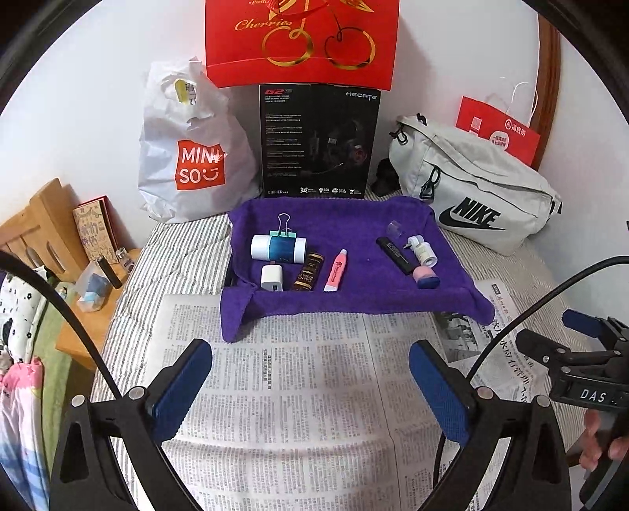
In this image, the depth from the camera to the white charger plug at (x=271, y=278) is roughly twenty-nine centimetres.
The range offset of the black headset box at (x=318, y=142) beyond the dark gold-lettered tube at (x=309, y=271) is seven centimetres.
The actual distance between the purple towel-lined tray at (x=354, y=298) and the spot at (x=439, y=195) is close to twenty-eight centimetres.
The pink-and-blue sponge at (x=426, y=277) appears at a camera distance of thirty-one centimetres.
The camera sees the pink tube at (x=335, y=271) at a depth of thirty-two centimetres.
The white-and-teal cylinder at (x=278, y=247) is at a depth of thirty-two centimetres.
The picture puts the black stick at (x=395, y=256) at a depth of thirty-five centimetres.
